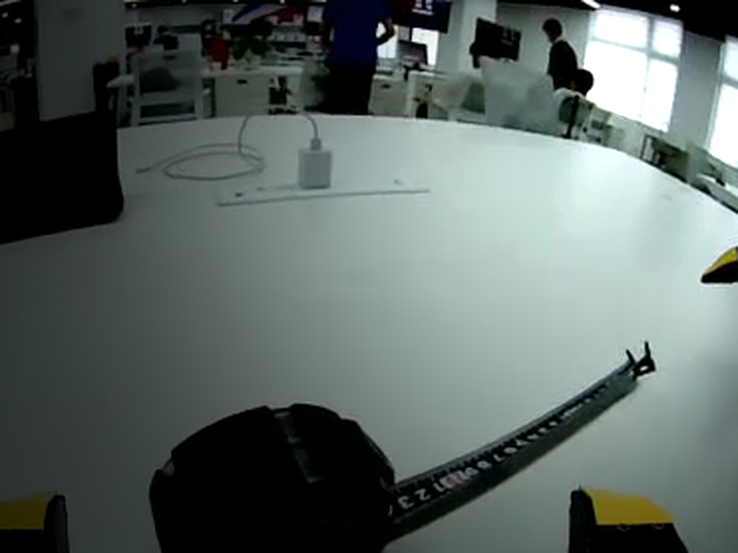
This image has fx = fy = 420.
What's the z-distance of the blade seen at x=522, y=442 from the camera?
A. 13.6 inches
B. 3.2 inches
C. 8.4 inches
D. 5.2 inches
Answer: C.
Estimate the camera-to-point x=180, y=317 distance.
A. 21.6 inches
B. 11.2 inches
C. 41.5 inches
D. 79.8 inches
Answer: B.
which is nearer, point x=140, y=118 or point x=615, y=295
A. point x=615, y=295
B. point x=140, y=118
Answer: A.
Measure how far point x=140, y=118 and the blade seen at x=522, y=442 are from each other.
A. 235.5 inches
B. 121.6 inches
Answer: B.
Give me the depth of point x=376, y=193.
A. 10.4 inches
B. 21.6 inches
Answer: B.
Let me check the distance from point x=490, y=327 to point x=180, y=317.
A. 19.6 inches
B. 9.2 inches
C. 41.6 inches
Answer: B.
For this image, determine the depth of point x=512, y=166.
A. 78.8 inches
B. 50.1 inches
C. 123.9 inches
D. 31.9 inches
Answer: D.
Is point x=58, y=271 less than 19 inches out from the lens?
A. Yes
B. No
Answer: A.
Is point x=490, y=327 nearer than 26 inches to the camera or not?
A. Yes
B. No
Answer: A.
